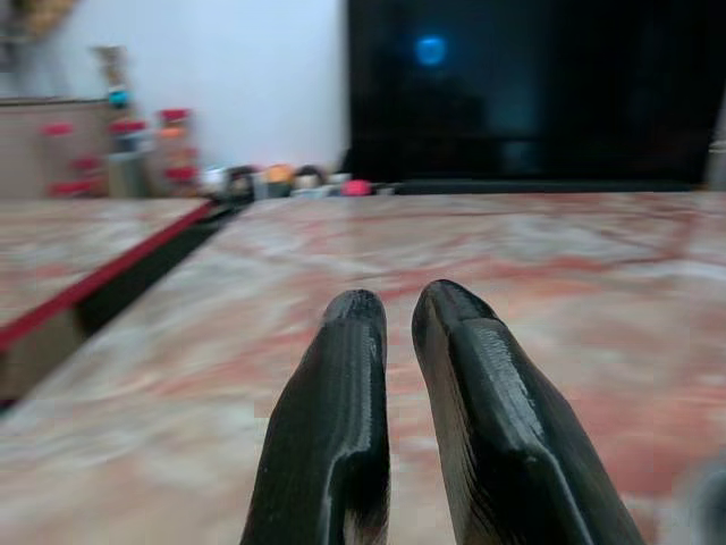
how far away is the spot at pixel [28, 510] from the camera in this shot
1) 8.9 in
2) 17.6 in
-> 1)
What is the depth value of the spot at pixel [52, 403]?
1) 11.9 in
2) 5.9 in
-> 1)
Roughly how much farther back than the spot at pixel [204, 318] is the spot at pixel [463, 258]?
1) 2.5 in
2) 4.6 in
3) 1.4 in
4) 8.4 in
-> 2)
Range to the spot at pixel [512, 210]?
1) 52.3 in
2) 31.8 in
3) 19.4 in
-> 2)
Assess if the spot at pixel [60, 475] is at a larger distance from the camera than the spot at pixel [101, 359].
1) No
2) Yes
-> 1)
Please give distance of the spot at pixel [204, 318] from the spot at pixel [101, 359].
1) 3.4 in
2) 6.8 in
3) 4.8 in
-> 1)
